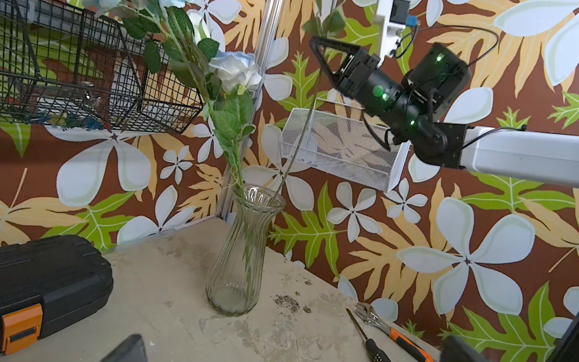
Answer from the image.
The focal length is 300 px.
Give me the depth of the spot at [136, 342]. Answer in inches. 3.5 in
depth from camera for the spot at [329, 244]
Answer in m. 0.814 m
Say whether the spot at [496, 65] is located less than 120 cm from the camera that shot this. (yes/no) yes
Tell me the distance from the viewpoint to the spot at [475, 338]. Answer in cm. 66.4 cm
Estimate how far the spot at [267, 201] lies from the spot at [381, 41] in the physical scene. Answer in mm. 310 mm
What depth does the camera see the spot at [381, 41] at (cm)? 43.7 cm
